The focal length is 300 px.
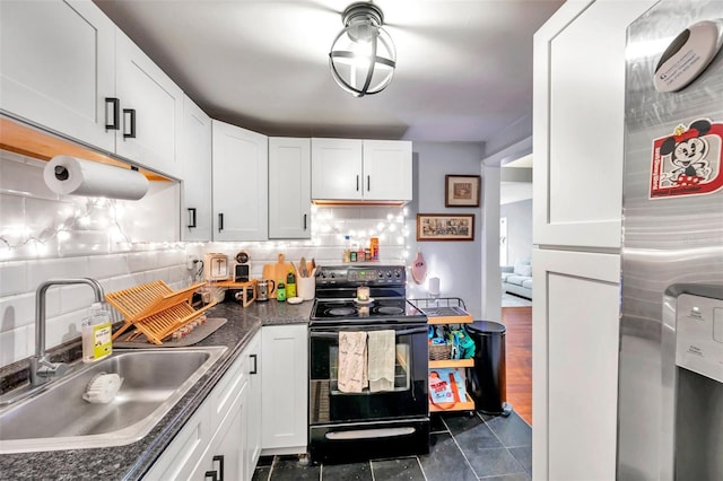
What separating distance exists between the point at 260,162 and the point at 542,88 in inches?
78.7

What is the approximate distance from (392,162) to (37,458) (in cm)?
237

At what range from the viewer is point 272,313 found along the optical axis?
2.05m

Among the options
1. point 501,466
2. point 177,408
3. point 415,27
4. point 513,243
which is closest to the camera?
point 177,408

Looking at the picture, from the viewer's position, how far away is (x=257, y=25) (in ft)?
4.46

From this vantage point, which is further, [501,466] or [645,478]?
[501,466]

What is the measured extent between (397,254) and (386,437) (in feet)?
4.85

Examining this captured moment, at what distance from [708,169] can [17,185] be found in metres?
1.87

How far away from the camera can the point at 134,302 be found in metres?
1.44

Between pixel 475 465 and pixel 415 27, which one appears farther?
pixel 475 465

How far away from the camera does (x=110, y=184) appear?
1.02 meters

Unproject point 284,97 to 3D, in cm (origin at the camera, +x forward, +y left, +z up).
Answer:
(204, 53, 97)

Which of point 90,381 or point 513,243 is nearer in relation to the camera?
point 90,381

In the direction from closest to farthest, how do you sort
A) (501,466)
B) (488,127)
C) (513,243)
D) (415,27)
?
(415,27)
(501,466)
(488,127)
(513,243)

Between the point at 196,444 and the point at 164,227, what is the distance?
3.72 ft

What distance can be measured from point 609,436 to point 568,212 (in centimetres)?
55

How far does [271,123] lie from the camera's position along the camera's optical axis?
2508mm

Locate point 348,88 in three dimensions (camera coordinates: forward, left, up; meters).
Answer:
(1.39, 0.06, 0.70)

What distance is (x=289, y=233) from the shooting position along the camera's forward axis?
2473 millimetres

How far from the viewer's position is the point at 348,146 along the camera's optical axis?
2.44 meters

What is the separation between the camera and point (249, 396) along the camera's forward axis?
5.45 feet

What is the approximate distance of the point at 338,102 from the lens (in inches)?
82.0

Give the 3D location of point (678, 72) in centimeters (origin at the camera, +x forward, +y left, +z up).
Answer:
(46, -49, 26)
